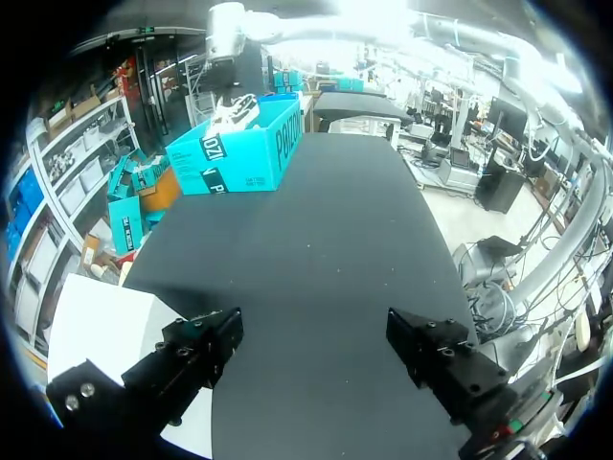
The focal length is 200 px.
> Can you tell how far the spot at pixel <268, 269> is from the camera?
32.0 centimeters
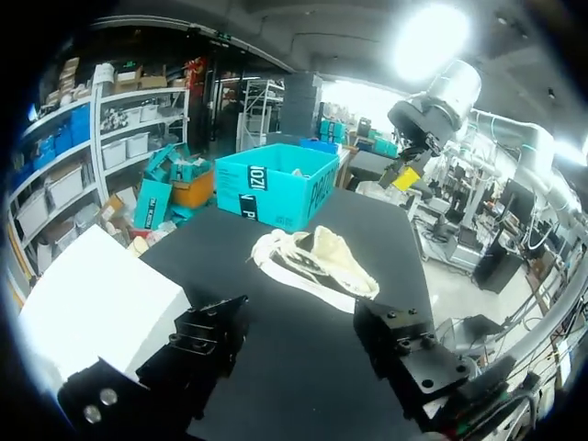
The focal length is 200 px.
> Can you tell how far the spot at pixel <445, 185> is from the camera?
263.6 centimeters
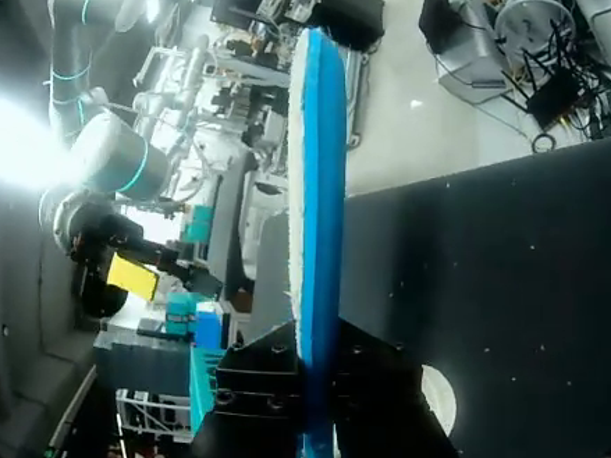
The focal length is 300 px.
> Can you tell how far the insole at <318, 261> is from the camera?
7.4 centimeters
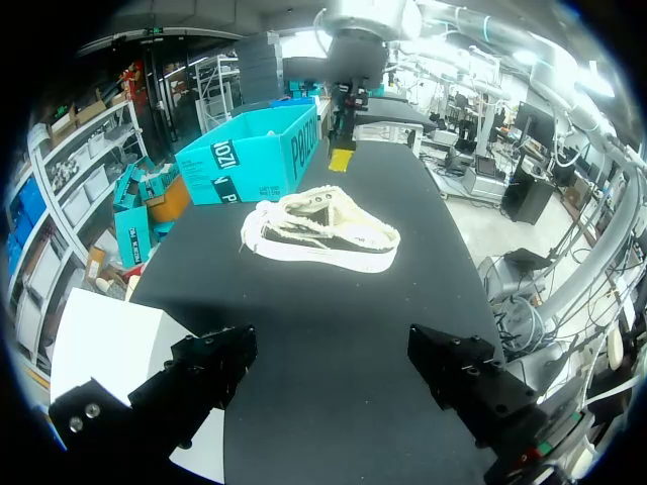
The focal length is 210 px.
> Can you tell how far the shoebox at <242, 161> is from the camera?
39.2 centimeters
